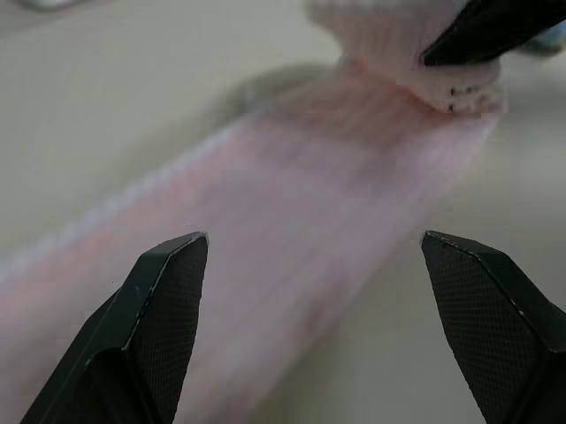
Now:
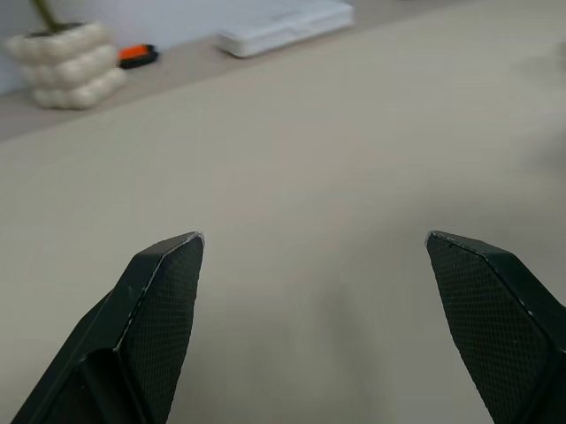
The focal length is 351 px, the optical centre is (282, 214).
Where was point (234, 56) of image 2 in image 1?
[38, 13]
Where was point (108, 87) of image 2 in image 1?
out of view
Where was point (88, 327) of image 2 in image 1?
on the gripper
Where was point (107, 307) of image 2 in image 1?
on the gripper
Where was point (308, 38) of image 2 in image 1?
out of view
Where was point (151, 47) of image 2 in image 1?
out of view
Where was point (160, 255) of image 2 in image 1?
on the gripper
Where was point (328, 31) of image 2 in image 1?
out of view
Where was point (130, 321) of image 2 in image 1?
on the gripper
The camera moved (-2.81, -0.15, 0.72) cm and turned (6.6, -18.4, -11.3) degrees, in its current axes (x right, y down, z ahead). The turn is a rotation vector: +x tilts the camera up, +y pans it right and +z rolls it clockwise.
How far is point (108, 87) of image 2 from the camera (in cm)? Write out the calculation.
Same point in image 1: out of view, so can't triangulate
Estimated depth ≈ 44.0 cm
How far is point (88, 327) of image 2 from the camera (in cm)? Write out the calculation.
Same point in image 1: it moves with the camera, so can't triangulate
Estimated depth ≈ 6.1 cm
